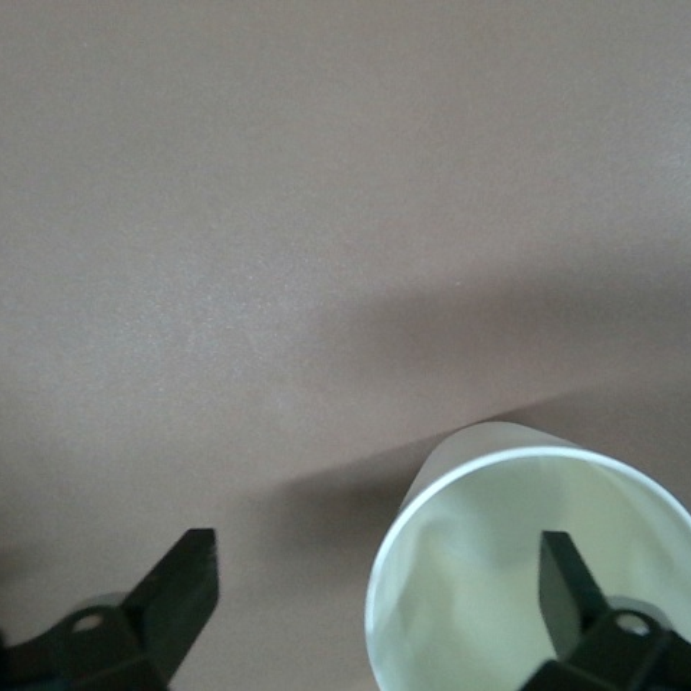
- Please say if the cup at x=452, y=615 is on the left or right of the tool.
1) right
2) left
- 1) right
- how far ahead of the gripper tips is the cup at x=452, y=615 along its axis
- 1.5cm.
